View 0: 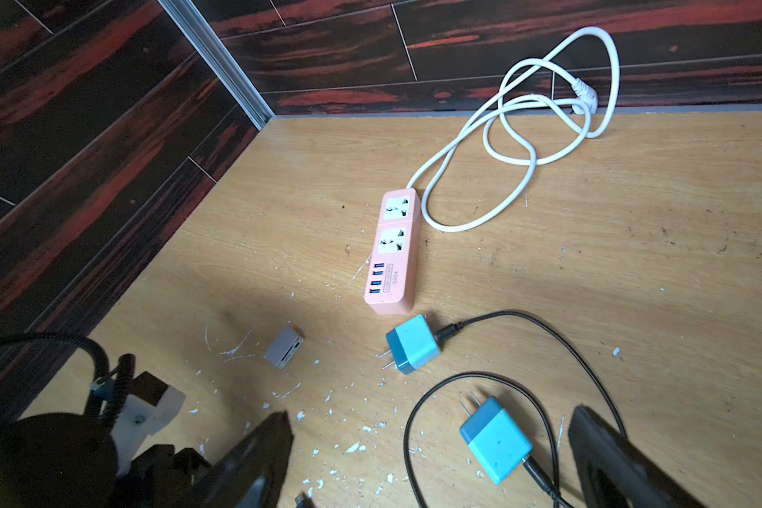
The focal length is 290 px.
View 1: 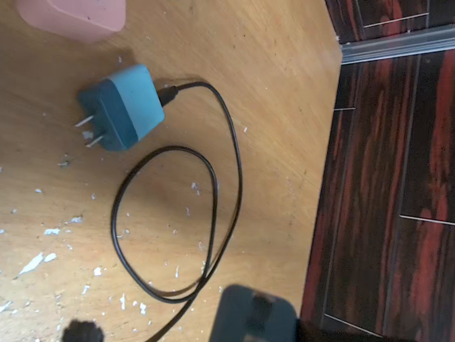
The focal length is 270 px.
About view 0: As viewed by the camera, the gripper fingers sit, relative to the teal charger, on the left.
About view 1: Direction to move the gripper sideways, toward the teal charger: left.
